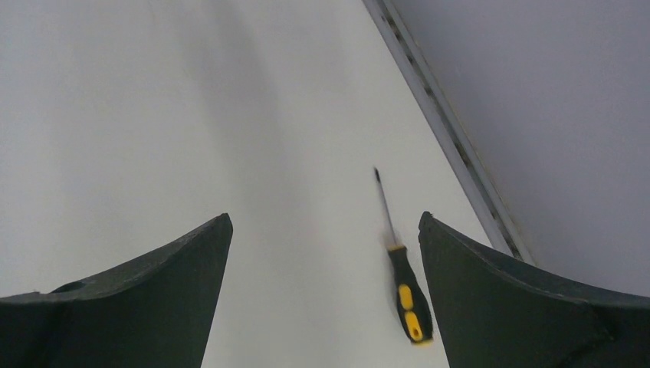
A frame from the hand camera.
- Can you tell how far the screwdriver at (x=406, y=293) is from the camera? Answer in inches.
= 10.8
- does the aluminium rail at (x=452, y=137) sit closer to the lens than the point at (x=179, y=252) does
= Nope
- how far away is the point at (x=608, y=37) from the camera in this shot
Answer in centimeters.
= 20.9
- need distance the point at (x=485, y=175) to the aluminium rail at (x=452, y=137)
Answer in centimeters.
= 5.7
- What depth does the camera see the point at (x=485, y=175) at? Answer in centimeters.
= 37.2
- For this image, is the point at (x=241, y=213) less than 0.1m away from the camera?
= Nope
